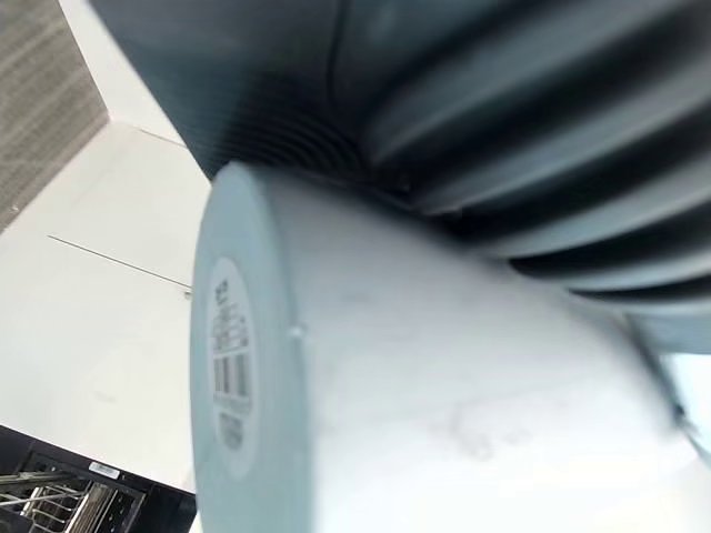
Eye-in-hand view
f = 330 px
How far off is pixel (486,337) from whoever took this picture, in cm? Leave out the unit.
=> 5.9
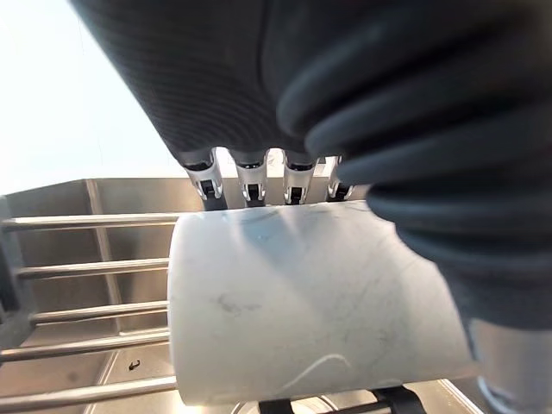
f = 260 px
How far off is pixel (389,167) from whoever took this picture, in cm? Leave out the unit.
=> 6.2
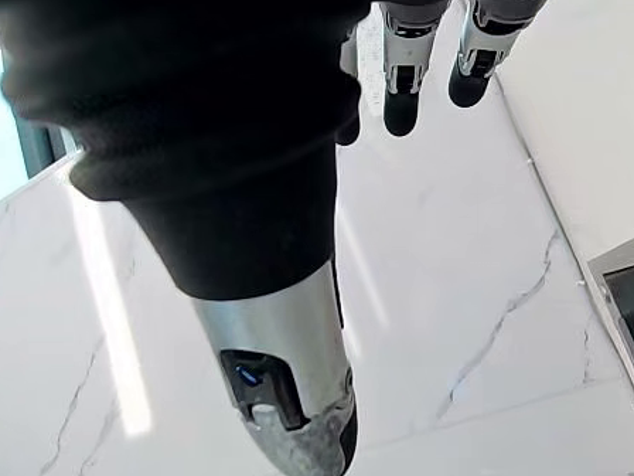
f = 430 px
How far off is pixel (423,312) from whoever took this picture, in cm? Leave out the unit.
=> 71.7
